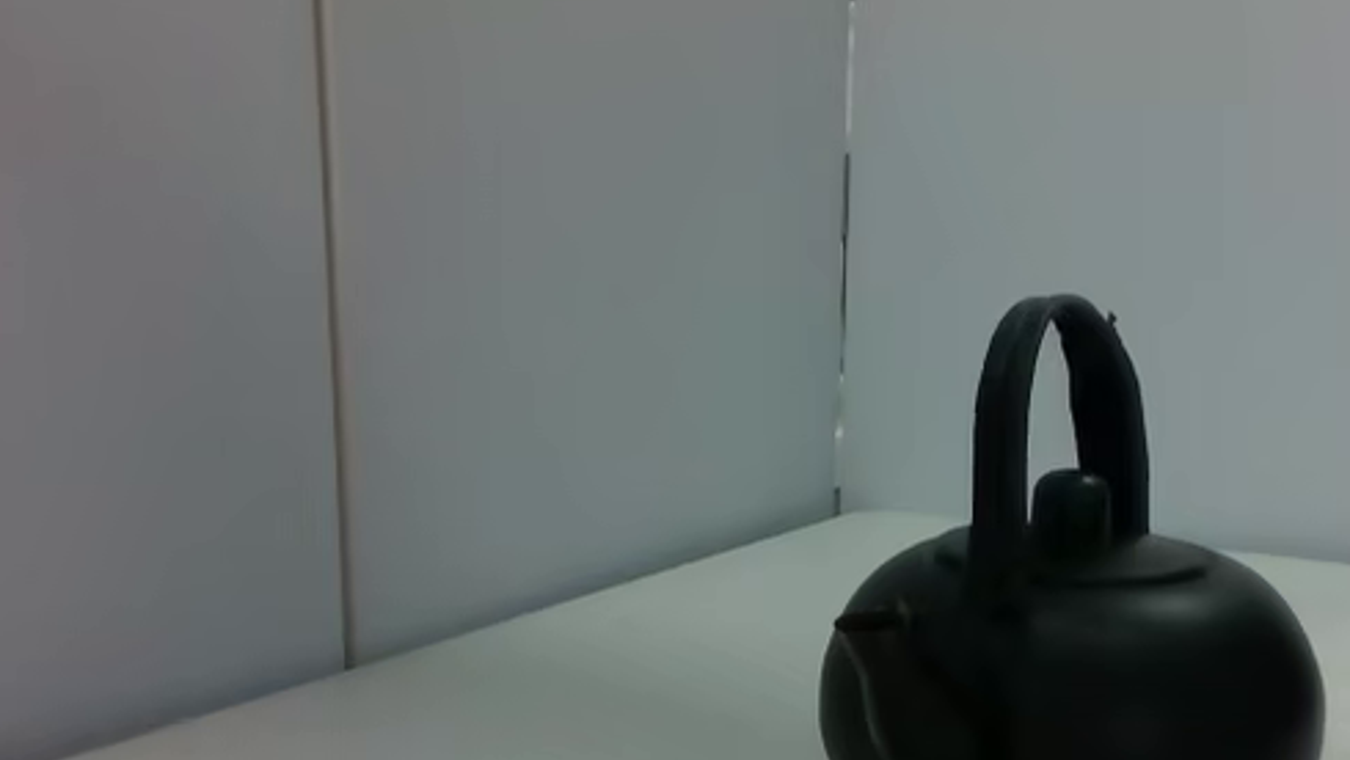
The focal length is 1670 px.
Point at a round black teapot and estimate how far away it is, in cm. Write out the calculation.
Location: (1075, 714)
Edges: (923, 541), (1317, 757)
Span in pixels = sqrt((1317 - 923)^2 + (757 - 541)^2) = 449 px
Physical span ≈ 11.4 cm
Depth = focal length * physical span / span in pixels = 1670 * 11.4 / 449 = 42.4 cm
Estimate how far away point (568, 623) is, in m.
0.73
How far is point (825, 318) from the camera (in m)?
0.94
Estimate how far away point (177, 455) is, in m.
0.58
